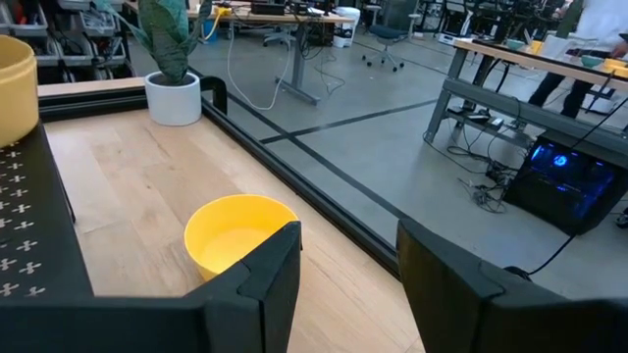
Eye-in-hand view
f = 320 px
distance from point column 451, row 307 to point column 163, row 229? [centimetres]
38 centimetres

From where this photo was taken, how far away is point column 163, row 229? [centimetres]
38 centimetres

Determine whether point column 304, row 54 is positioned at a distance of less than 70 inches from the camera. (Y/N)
N

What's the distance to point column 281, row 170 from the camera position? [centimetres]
49 centimetres

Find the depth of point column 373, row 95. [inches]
148 inches

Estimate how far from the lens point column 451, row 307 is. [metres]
0.07 metres

